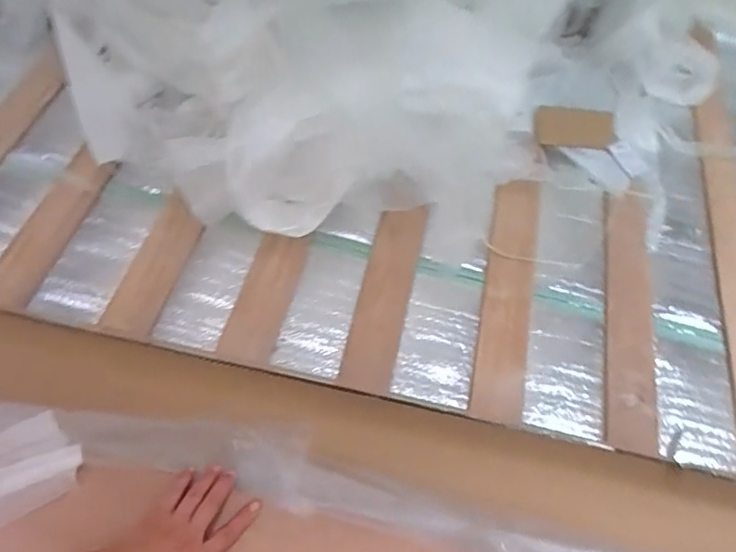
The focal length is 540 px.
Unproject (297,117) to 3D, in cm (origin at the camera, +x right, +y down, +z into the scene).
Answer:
(-10.1, -22.8, 77.4)

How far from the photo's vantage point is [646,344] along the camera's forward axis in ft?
2.876

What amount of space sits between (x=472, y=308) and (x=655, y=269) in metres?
0.356

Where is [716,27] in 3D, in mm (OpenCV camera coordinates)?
(765, -546, 1182)

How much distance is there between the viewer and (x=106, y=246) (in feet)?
2.979

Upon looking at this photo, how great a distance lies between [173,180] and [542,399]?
26.30 inches

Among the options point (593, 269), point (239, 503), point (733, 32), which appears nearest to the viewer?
point (239, 503)

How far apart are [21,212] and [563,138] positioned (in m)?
0.970

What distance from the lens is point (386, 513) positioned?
25.59 inches

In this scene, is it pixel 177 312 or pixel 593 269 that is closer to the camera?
pixel 177 312

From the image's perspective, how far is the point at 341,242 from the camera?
934 millimetres

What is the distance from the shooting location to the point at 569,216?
0.990 metres

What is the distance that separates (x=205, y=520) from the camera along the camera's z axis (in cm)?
59.3

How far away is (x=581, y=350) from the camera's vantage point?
86.7cm

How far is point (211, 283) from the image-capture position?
868 mm

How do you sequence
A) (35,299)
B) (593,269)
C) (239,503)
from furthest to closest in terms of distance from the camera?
(593,269) → (35,299) → (239,503)

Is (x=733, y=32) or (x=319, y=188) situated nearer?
(x=319, y=188)

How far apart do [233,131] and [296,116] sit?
3.66 inches

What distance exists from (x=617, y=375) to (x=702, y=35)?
81.8 cm

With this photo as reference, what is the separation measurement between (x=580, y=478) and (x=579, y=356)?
0.225 m

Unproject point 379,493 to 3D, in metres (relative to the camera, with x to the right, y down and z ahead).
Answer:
(0.014, 0.265, 0.658)

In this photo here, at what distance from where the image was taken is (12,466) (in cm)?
60.6
